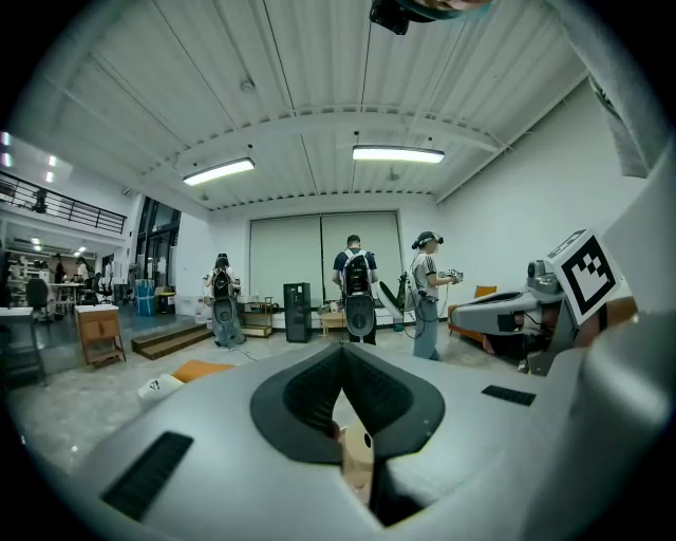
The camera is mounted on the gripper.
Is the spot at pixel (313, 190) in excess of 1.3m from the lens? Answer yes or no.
yes

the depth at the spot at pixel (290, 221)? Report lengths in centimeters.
360.8cm

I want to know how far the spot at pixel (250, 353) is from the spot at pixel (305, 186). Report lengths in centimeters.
317.7cm

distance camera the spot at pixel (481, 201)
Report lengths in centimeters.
214.9cm

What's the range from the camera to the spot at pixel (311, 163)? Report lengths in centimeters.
229.6cm

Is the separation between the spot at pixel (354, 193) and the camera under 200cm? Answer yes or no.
no

